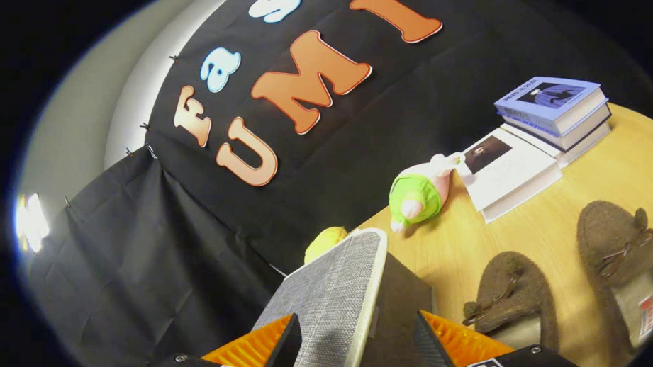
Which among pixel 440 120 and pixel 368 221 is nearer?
pixel 440 120

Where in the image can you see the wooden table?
(561,219)

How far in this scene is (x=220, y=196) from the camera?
1.105m

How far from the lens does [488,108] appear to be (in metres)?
0.566

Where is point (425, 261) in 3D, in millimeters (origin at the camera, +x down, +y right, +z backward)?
(159, 179, -370)

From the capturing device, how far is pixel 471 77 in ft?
1.792

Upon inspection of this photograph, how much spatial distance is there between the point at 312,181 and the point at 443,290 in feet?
2.261

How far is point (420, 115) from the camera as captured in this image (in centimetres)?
66.2

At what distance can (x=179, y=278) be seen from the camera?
0.863 m

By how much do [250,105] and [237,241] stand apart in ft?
2.554

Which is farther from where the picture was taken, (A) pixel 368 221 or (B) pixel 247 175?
(B) pixel 247 175

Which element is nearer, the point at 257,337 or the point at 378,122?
the point at 257,337

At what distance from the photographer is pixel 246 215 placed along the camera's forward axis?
3.620 feet

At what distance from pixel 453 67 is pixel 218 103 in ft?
2.909

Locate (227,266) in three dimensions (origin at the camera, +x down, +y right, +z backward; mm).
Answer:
(457, -520, -1036)

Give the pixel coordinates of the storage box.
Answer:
(402, 339)

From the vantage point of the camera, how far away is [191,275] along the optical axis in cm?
90.7

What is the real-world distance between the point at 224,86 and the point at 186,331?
123.0 centimetres

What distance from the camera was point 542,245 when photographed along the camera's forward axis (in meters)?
0.189
